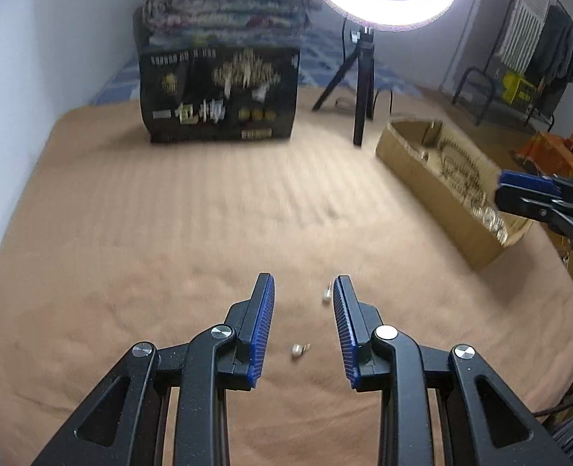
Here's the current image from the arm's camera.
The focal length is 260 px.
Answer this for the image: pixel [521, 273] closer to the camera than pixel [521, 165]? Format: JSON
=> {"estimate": true}
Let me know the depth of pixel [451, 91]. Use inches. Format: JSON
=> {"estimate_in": 69.5}
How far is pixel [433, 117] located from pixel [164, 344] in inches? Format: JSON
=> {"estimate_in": 29.1}
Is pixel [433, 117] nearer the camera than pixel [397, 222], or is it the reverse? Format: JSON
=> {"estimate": "pixel [397, 222]"}
